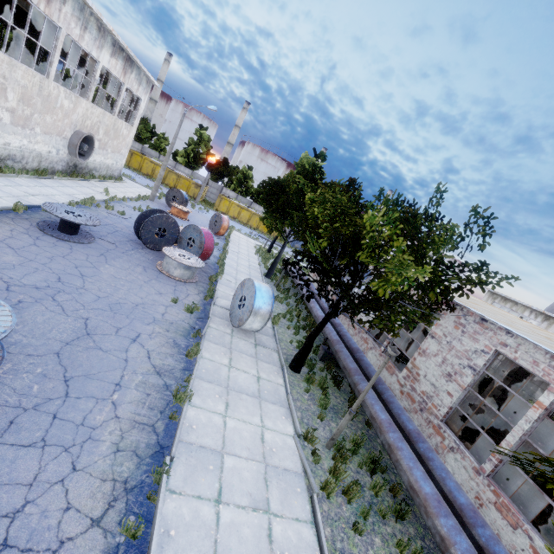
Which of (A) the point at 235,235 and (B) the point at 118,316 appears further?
(A) the point at 235,235

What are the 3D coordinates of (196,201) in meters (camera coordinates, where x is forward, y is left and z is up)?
(40.78, 11.92, 11.15)

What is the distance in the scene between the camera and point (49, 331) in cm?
665

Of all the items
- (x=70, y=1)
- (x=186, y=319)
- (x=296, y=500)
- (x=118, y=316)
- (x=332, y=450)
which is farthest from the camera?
(x=70, y=1)

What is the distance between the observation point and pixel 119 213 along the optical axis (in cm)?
1777

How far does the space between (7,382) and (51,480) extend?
2187mm

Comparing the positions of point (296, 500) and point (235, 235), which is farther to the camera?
point (235, 235)

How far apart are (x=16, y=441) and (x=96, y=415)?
116 cm

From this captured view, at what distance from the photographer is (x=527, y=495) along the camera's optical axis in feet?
26.3

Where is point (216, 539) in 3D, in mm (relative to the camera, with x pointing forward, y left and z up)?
(4445, 965, -4216)

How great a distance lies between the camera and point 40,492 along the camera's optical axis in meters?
3.95

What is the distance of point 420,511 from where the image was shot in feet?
19.2

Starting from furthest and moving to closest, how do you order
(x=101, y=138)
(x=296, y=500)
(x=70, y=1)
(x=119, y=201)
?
(x=101, y=138)
(x=119, y=201)
(x=70, y=1)
(x=296, y=500)

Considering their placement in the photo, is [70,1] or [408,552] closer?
[408,552]

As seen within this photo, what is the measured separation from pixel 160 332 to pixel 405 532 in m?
8.05

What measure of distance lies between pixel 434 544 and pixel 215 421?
5.74 metres

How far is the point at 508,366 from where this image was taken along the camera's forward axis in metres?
11.1

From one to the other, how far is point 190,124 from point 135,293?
76.3 meters

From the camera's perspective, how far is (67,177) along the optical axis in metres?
20.2

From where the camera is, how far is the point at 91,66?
74.9 feet

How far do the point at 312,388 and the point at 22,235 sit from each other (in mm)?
11806

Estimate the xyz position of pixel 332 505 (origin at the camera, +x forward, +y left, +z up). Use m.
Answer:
(6.00, -1.21, -4.96)

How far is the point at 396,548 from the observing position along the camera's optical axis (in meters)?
5.79
